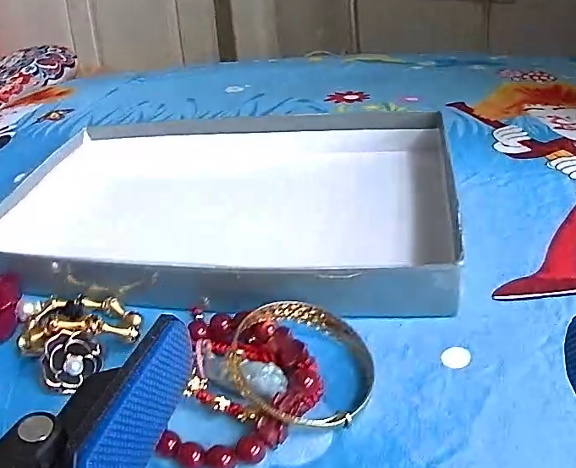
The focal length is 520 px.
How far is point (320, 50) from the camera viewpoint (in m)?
0.934

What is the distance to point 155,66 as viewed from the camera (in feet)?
3.419

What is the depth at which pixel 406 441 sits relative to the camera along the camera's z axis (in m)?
0.185

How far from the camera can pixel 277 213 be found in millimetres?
324

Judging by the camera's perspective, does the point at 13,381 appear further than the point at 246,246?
No

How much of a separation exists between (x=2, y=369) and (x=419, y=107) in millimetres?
386

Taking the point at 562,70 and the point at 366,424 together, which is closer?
the point at 366,424

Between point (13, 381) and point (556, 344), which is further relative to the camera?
point (13, 381)

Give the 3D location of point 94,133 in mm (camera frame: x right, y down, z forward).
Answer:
(-165, -80, 414)

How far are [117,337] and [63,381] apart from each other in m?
0.037

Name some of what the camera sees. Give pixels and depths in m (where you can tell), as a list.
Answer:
- red bead bracelet (240,403)
- gold bangle (342,369)
- shallow grey box (216,274): 0.243 m

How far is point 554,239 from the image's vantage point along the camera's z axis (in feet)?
0.876

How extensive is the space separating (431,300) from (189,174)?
0.704 ft

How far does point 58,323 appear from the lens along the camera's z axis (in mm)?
243

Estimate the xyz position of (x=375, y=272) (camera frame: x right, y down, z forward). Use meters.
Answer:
(0.038, 0.017, 0.225)

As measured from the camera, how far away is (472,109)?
42.7 centimetres

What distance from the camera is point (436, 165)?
337 mm

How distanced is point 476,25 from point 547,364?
75.5 centimetres
